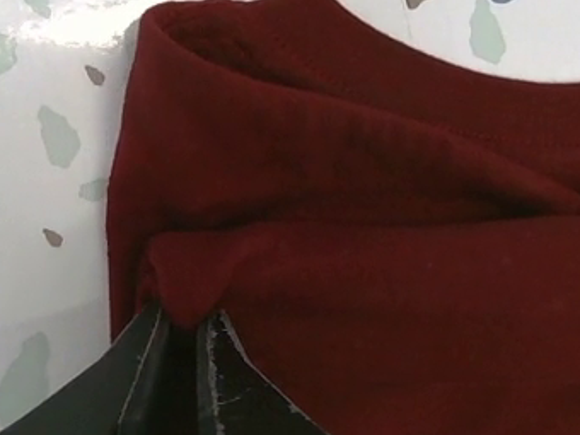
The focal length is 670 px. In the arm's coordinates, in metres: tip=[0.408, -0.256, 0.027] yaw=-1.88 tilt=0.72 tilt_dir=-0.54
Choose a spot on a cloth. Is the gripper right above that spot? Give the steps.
Cloth: at (469, 263)
Spot straight below the gripper: (184, 319)
Error right in the picture ~ 0.068 m
Error up in the picture ~ 0.010 m
Picture right, in the arm's axes = (cos(yaw), sin(yaw)) = (cos(-1.88), sin(-1.88)) = (-0.304, -0.953)
Picture up, in the arm's axes = (-sin(yaw), cos(yaw)) = (0.953, -0.304)
Move = error right * picture right + error up * picture up = 0.068 * (-0.304, -0.953) + 0.010 * (0.953, -0.304) = (-0.011, -0.068) m
Goal = tip + move = (0.408, -0.256) + (-0.011, -0.068) = (0.397, -0.324) m
Distance to move = sqrt((-0.011)**2 + (-0.068)**2) = 0.069 m
Lined up (within 0.02 m)? 0.069 >= 0.02, so no
